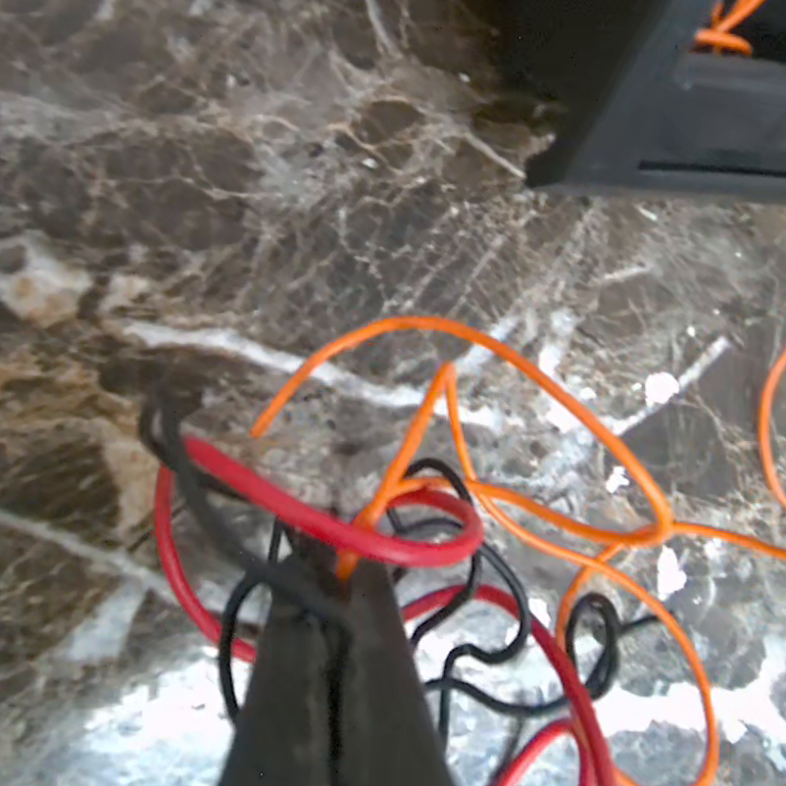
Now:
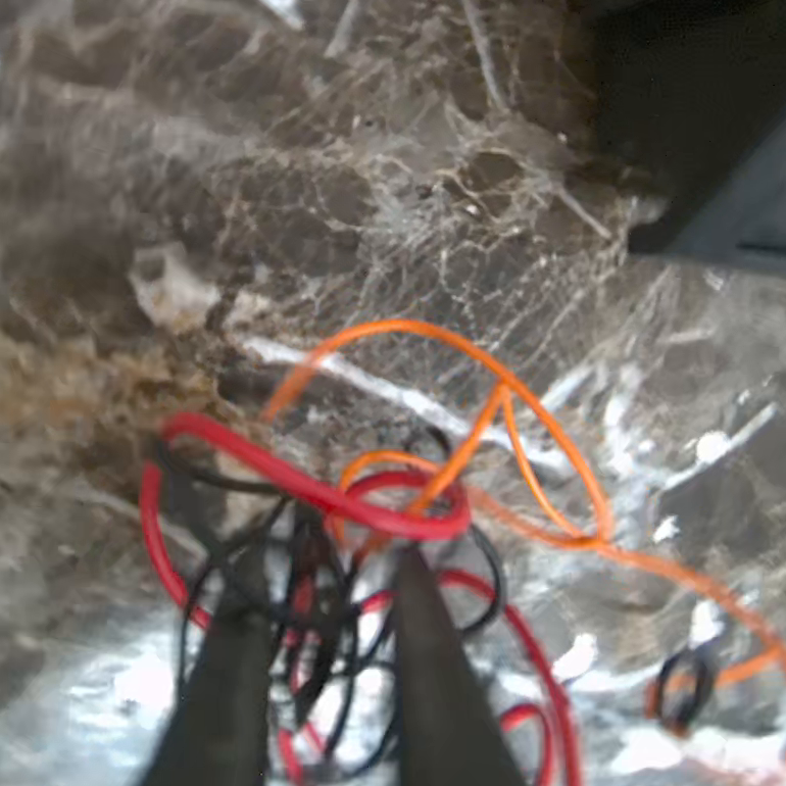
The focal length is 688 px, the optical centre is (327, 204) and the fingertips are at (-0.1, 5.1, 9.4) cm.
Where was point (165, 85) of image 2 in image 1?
[9, 63]
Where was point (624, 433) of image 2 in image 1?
[561, 382]
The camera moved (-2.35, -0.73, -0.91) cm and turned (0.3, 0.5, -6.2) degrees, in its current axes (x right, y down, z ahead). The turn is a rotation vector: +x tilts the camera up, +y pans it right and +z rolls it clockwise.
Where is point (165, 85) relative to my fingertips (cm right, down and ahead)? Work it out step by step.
Match in image 1: (9, 63)
Lens distortion: small
Without the rotation = (9, 63) rotated by (-0.3, -0.5, 6.2) degrees = (19, 32)
Disparity in x = 19 − 165 = -146 px
Pixels from centre = 19 − 327 = -308 px
Depth = (focal length × move right − pixels from centre × move ahead) / disparity = (688 × (-2.35) − (-308) × (-0.91)) / (-146) = (-1616.8 − 280.28) / (-146) = -1897.08 / (-146) = 13.0 cm
Right of the camera ≈ -3.1 cm
Down from the camera ≈ -2.1 cm
From the fingertips = (right, down, depth) − fingertips = (-3.1, -2.1, 13.0) − (-0.1, 5.1, 9.4) = (-3.0, -7.2, 3.6) cm
If I closed now, would that point be between the fingertips? no
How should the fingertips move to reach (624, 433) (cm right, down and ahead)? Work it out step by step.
Match in image 1: (561, 382)
Lens distortion: small
Without the rotation = (561, 382) rotated by (-0.3, -0.5, 6.2) degrees = (534, 409)
Disparity in x = 534 − 624 = -90 px
Pixels from centre = 534 − 327 = 207 px
Depth = (focal length × move right − pixels from centre × move ahead) / disparity = (688 × (-2.35) − 207 × (-0.91)) / (-90) = (-1616.8 − (-188.37)) / (-90) = -1428.43 / (-90) = 15.9 cm
Right of the camera ≈ 6.9 cm
Down from the camera ≈ 5.0 cm
From the fingertips = (right, down, depth) − fingertips = (6.9, 5.0, 15.9) − (-0.1, 5.1, 9.4) = (7.0, -0.1, 6.5) cm
If I closed now, would that point be between the fingertips? no
